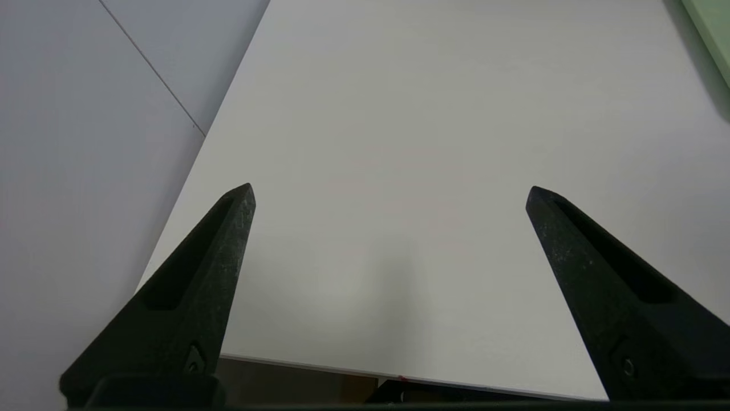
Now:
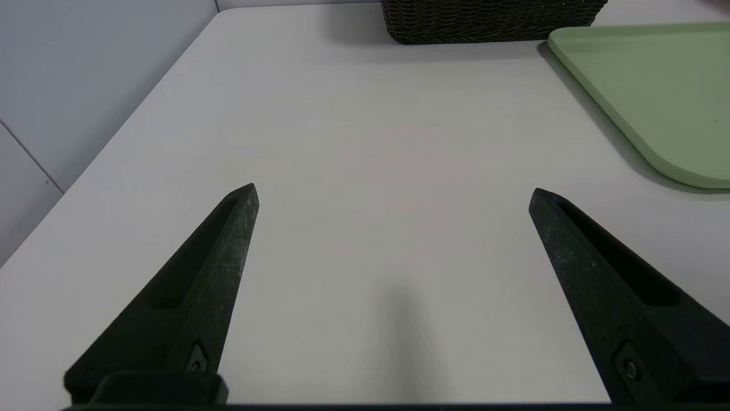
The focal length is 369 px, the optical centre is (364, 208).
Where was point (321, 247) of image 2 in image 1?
[411, 189]
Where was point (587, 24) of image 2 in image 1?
out of view
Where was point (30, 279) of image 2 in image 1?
[199, 205]
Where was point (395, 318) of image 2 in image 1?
[471, 251]
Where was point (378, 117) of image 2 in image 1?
[464, 62]
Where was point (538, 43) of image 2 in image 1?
out of view
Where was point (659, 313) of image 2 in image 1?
on the gripper
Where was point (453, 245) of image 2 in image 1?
[525, 192]
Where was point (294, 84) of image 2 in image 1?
[382, 24]
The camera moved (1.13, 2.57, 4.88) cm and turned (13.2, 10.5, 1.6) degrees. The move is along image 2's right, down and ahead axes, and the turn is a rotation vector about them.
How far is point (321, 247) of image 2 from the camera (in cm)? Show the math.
Match in image 1: (411, 189)
Lens distortion: small
Corrected for the turn = (411, 189) rotated by (-13.2, -10.5, -1.6) degrees = (344, 274)
Disparity in y = 274 − 247 = 27 px
Pixels from centre = 274 − 208 = 66 px
Depth = (focal length × move down − pixels from centre × move ahead) / disparity = (369 × 2.57 − 66 × 4.88) / 27 = (948.33 − 322.08) / 27 = 626.25 / 27 = 23.2 cm
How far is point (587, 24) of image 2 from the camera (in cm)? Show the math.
Match in image 1: out of view, so can't triangulate
Estimated depth ≈ 41.9 cm
